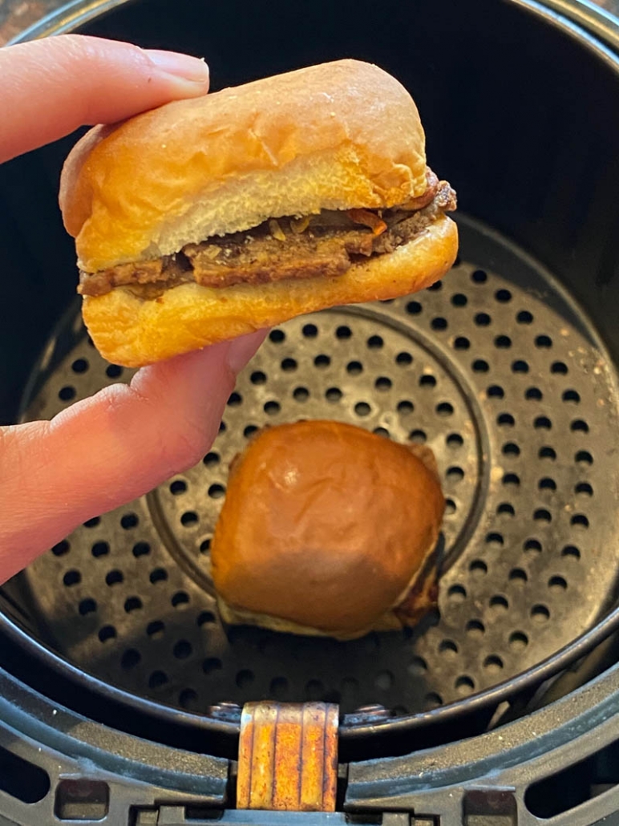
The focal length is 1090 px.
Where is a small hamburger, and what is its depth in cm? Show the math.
Pixel: (252, 209)
Endpoints: (80, 258), (423, 163)
Size in pixels = √((423 - 80)² + (258 - 163)²) = 356 px
Physical size ≈ 5.9 cm
Depth = focal length × physical size / size in pixels = 1090 × 5.9 / 356 = 18.1 cm
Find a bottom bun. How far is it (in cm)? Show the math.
Pixel: (257, 305)
Endpoints: (92, 338), (455, 255)
Size in pixels = √((455 - 92)² + (338 - 255)²) = 372 px
Physical size ≈ 6.4 cm
Depth = focal length × physical size / size in pixels = 1090 × 6.4 / 372 = 18.8 cm
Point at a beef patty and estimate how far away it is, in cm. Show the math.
Pixel: (279, 249)
Endpoints: (81, 292), (454, 209)
Size in pixels = √((454 - 81)² + (292 - 209)²) = 382 px
Physical size ≈ 6.5 cm
Depth = focal length × physical size / size in pixels = 1090 × 6.5 / 382 = 18.5 cm
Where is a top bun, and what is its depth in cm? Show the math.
Pixel: (244, 162)
Endpoints: (62, 207), (417, 117)
Size in pixels = √((417 - 62)² + (207 - 117)²) = 366 px
Physical size ≈ 5.9 cm
Depth = focal length × physical size / size in pixels = 1090 × 5.9 / 366 = 17.6 cm
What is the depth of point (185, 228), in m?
0.180
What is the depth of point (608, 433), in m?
0.265
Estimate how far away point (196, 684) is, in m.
0.243
